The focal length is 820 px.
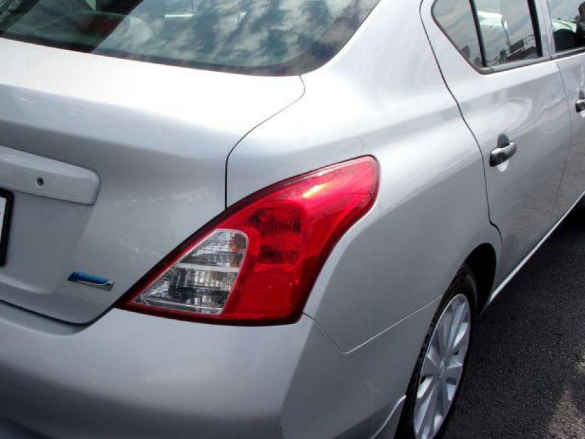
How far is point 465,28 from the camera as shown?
99.4 inches

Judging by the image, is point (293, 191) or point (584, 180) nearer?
point (293, 191)

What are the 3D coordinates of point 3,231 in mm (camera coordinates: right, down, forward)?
(-635, 27, 1756)

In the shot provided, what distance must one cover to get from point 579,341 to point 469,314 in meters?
1.15

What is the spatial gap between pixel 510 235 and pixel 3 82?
1.70 meters

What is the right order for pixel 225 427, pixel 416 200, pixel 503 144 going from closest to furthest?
pixel 225 427, pixel 416 200, pixel 503 144

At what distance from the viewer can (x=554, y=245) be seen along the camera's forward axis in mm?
4701

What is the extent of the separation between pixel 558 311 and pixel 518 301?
0.18 metres

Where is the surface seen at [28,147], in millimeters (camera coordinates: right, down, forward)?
(-562, -154, 1701)

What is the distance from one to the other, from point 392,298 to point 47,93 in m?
0.92

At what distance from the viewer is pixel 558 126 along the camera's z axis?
313 cm

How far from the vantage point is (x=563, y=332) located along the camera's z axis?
3.62 m

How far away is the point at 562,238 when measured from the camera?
4833 millimetres

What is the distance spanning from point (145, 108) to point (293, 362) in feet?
2.00

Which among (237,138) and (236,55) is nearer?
(237,138)

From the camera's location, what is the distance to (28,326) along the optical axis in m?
1.71

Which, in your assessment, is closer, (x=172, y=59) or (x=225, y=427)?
(x=225, y=427)

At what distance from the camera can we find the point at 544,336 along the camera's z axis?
3568mm

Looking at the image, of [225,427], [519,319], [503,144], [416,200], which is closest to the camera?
[225,427]

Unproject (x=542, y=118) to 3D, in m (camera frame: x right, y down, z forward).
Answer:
(0.86, -0.35, 2.94)

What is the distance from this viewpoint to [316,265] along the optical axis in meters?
1.69

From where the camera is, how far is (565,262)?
4450mm

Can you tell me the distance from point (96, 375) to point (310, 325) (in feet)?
1.46
